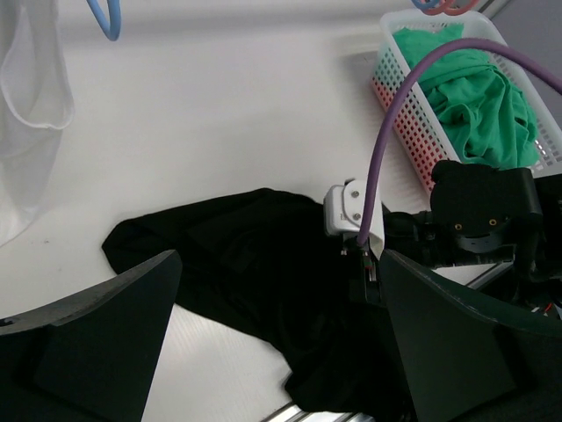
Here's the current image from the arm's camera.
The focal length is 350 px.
Q1. What is the depth value of the point at (197,317)? A rough figure will do.
A1. about 0.38 meters

Q2. If I'm looking through this camera, how far away is the point at (155,354)? A rough figure will do.
A2. about 0.12 meters

Q3. Tell me whether the point at (247,115) is closer to the camera than the point at (205,244). Write 1 for yes and 0 for no.
A3. 0

Q4. Estimate how far the point at (50,183) lies from the point at (155,354) in the physical scene. A rough figure will do.
A4. about 0.34 meters

